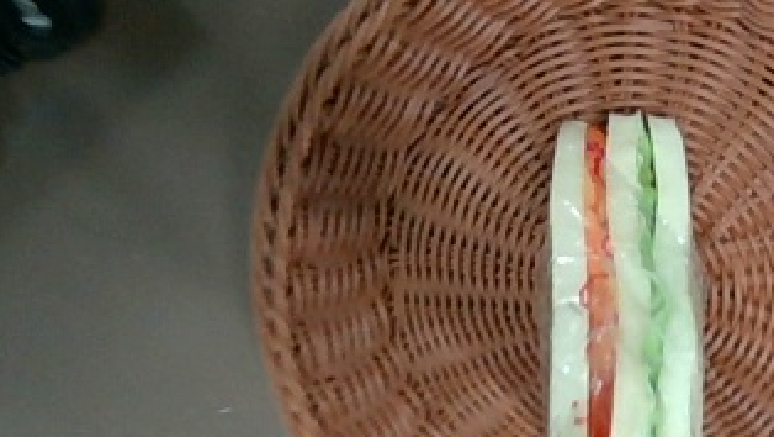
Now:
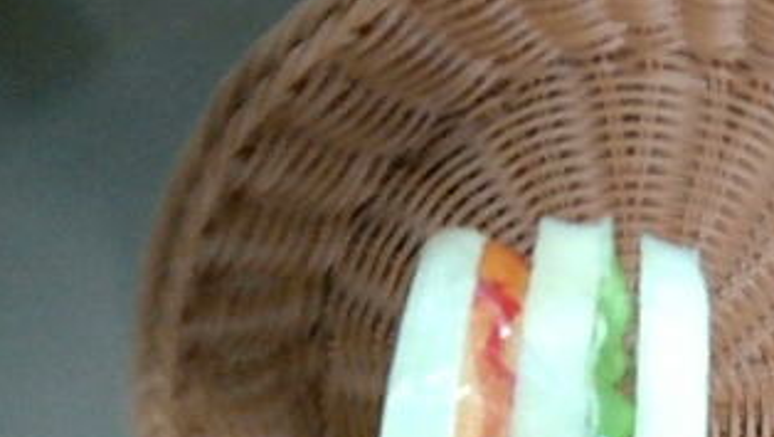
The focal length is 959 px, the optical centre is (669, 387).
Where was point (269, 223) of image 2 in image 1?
[347, 159]
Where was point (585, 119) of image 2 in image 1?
[581, 61]
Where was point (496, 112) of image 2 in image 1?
[512, 61]
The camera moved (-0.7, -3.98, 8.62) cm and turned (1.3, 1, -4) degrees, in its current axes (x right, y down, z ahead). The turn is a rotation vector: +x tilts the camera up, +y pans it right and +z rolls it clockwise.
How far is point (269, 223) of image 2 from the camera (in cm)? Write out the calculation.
In image 1: (347, 159)
Lens distortion: small
Without the rotation = (347, 159) rotated by (-1.3, -1, 4) degrees = (346, 158)
Shift in x = 346 - 269 = 77 px
Pixels from centre = 346 - 669 = -323 px
Depth = (focal length * move right - pixels from centre * move ahead) / shift = (959 * (-0.7) - (-323) * 8.62) / 77 = (-671.3 - (-2784.26)) / 77 = 2112.96 / 77 = 27.4 cm
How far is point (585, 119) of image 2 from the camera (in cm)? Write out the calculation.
In image 1: (581, 61)
Lens distortion: small
Without the rotation = (581, 61) rotated by (-1.3, -1, 4) degrees = (587, 79)
Shift in y = 79 - 119 = -40 px
Pixels from centre = 79 - 387 = -308 px
Depth = (focal length * move down - pixels from centre * move ahead) / shift = (959 * (-3.98) - (-308) * 8.62) / (-40) = (-3816.82 - (-2654.96)) / (-40) = -1161.86 / (-40) = 29.0 cm
